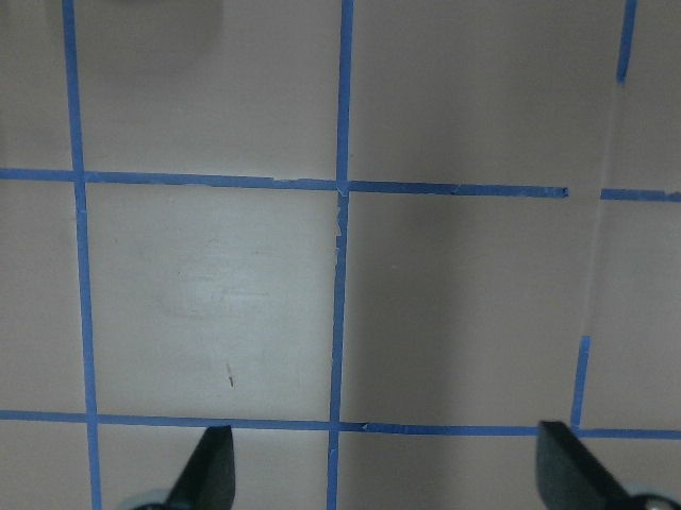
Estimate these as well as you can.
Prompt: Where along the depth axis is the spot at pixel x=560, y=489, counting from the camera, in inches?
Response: Looks like 5.1 inches.

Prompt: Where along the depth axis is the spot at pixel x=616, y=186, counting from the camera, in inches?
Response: Looks like 17.7 inches.

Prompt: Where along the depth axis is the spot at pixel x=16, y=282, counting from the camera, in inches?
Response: Looks like 18.3 inches.

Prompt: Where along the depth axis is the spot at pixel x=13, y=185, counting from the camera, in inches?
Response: Looks like 17.7 inches.

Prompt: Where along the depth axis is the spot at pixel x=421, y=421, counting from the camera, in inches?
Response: Looks like 19.4 inches.

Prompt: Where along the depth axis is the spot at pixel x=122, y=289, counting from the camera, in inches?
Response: Looks like 18.4 inches.

